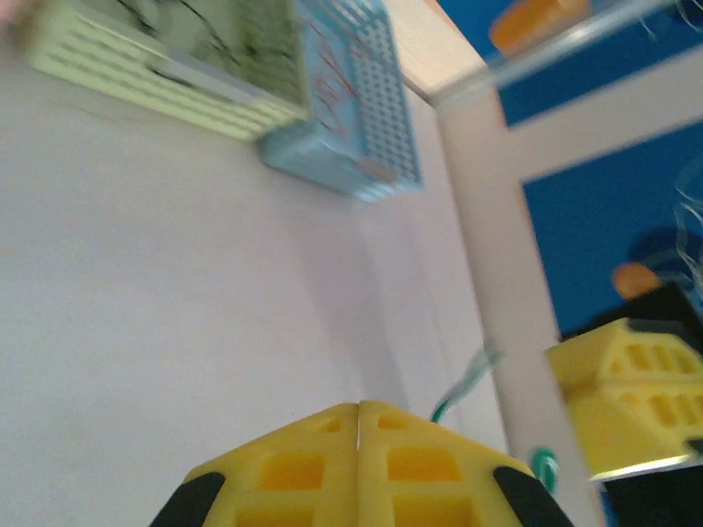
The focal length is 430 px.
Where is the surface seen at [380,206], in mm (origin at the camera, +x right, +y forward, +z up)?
(41, 623, 80)

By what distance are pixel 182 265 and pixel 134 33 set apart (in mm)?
164

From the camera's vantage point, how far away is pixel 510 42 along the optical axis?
2.635 feet

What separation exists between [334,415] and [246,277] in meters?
0.323

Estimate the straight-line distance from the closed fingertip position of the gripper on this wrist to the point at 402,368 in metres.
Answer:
0.479

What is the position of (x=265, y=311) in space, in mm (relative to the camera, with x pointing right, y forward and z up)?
(-80, 399, -45)

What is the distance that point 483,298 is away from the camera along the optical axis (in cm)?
84.2

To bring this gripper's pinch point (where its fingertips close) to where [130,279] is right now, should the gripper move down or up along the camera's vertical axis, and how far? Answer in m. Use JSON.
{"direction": "up", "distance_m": 0.023}

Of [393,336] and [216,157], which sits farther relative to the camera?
[393,336]

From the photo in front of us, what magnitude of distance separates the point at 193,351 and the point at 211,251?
0.087 m

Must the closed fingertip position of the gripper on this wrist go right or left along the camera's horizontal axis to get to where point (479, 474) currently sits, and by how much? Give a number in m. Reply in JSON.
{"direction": "right", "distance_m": 0.017}

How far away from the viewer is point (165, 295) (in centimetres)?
32.5

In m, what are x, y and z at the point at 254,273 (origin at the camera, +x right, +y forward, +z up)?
(-0.091, 0.400, -0.010)

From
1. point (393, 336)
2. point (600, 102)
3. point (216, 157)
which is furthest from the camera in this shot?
point (600, 102)

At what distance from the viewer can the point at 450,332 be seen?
698 millimetres

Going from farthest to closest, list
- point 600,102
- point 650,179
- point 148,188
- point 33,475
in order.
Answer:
point 600,102
point 650,179
point 148,188
point 33,475

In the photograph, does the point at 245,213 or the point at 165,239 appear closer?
the point at 165,239

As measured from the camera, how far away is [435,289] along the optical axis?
27.37 inches

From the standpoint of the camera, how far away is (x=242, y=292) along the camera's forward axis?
0.384 meters

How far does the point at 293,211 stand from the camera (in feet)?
1.539

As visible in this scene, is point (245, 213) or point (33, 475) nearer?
point (33, 475)

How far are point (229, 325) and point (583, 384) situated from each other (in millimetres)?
284

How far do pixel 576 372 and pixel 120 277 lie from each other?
0.940ft

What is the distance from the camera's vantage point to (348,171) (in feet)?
1.576

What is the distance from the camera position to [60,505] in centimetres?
24.2

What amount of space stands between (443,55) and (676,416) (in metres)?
0.803

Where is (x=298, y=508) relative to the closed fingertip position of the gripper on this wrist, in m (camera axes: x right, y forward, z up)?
(-0.009, -0.035, 0.001)
